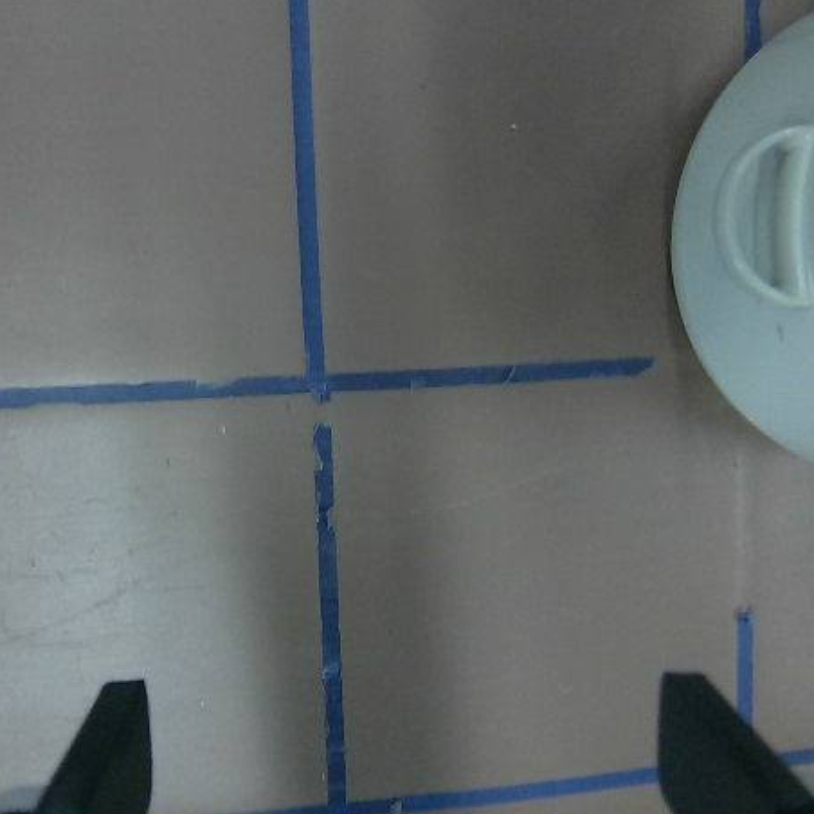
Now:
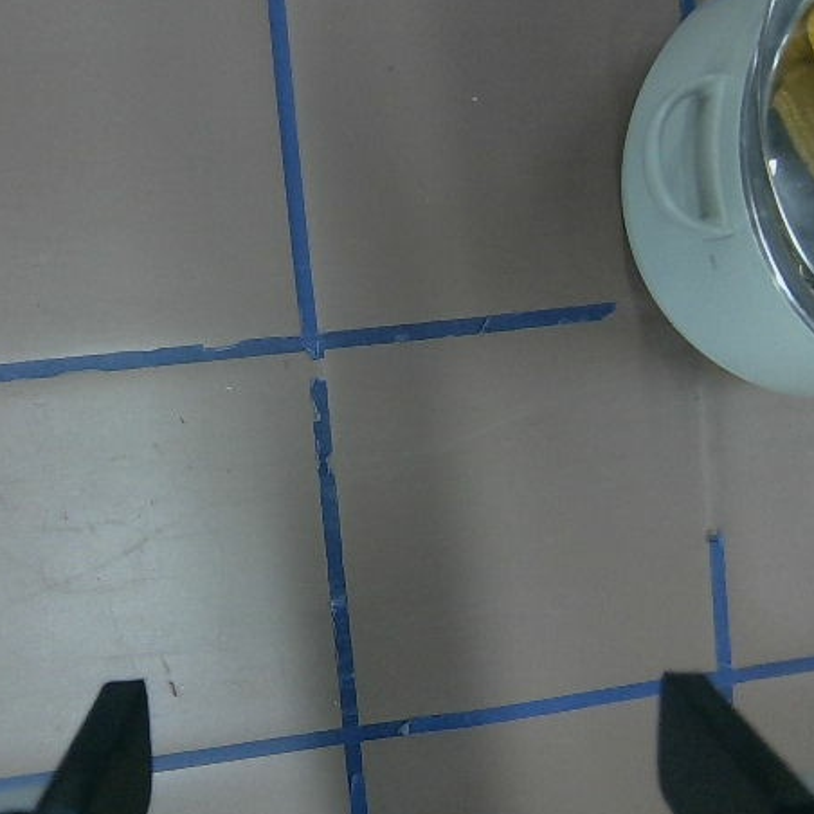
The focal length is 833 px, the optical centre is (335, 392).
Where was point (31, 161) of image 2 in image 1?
[12, 163]
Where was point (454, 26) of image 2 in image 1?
[497, 38]
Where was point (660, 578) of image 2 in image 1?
[681, 658]
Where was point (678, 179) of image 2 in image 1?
[746, 235]
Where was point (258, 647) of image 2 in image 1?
[239, 714]
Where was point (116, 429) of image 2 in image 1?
[93, 469]
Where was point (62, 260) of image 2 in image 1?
[42, 277]
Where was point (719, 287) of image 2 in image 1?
[783, 359]
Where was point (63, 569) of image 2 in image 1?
[27, 621]
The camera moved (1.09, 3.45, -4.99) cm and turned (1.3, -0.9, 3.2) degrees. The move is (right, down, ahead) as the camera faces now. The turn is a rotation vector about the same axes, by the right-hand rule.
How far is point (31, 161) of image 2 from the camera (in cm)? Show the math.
Match in image 1: (12, 163)
Lens distortion: small
Corrected for the turn = (12, 163) rotated by (-1.3, 0.9, -3.2) degrees = (17, 202)
Disparity in y = 202 − 161 = 41 px
Pixels from centre = 202 − 392 = -190 px
Depth = (focal length × move down − pixels from centre × move ahead) / disparity = (833 × 3.45 − (-190) × (-4.99)) / 41 = (2873.85 − 948.1) / 41 = 1925.75 / 41 = 47.0 cm
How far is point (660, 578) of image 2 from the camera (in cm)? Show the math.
Match in image 1: (681, 658)
Lens distortion: small
Corrected for the turn = (681, 658) rotated by (-1.3, 0.9, -3.2) degrees = (714, 660)
Disparity in y = 660 − 578 = 82 px
Pixels from centre = 660 − 392 = 268 px
Depth = (focal length × move down − pixels from centre × move ahead) / disparity = (833 × 3.45 − 268 × (-4.99)) / 82 = (2873.85 − (-1337.32)) / 82 = 4211.17 / 82 = 51.4 cm
